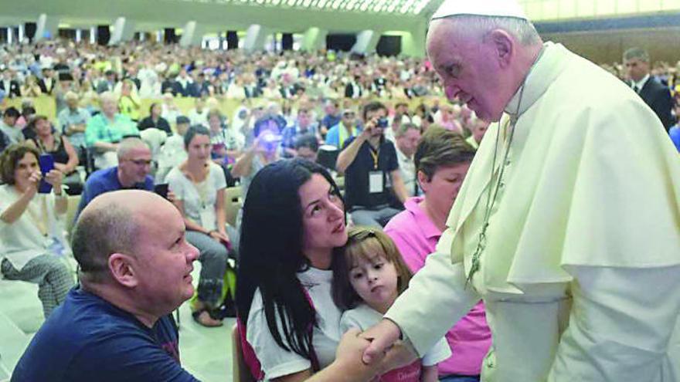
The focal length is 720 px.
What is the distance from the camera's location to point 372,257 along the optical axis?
213 centimetres

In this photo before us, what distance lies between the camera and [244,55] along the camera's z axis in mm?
28625

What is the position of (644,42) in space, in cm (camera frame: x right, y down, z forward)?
(1097, -537, 2589)

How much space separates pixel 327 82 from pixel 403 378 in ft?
69.2

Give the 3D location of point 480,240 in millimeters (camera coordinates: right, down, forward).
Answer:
(324, 114, 1663)

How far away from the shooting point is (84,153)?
9.12 m

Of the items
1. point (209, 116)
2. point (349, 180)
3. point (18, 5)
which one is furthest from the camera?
point (18, 5)

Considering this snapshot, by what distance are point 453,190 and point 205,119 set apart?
30.7 ft

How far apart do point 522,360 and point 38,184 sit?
3.90 m

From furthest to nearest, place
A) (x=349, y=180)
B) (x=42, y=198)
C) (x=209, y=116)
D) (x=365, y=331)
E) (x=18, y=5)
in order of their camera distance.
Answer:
(x=18, y=5) → (x=209, y=116) → (x=349, y=180) → (x=42, y=198) → (x=365, y=331)

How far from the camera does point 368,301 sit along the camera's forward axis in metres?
2.12

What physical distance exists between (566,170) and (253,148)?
193 inches

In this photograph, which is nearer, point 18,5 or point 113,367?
point 113,367

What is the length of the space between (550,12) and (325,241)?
27.3 metres

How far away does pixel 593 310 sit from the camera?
134cm

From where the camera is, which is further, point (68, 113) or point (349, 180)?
point (68, 113)

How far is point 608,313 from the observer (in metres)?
1.33

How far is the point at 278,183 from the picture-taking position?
2.08 metres

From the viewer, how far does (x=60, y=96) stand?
1259 cm

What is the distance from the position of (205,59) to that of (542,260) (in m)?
24.6

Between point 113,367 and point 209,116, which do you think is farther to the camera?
point 209,116

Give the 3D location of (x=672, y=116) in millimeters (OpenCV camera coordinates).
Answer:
(3256, -734, 7039)

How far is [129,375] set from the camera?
151 cm
